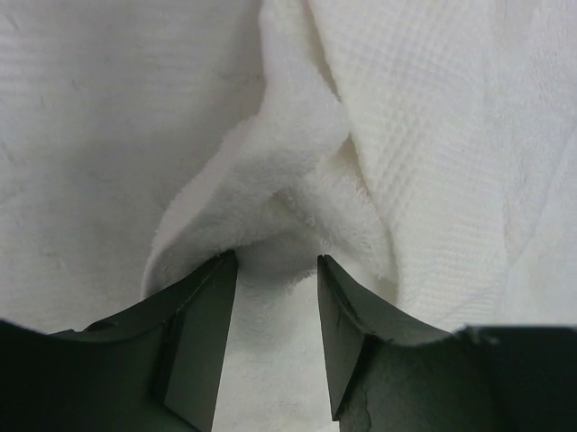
nearer to lens (point (x=373, y=171) / point (x=278, y=347)): Point (x=373, y=171).
point (x=483, y=159) vs point (x=65, y=53) depth delta: 10 centimetres.
point (x=164, y=109) distance to camera: 12 centimetres.
point (x=480, y=200) range from camera: 20 centimetres.
3D dist point (x=285, y=373) to point (x=373, y=171): 12 centimetres.
point (x=285, y=373) depth (from camera): 19 centimetres.
spatial distance point (x=483, y=159) to point (x=278, y=347): 15 centimetres.
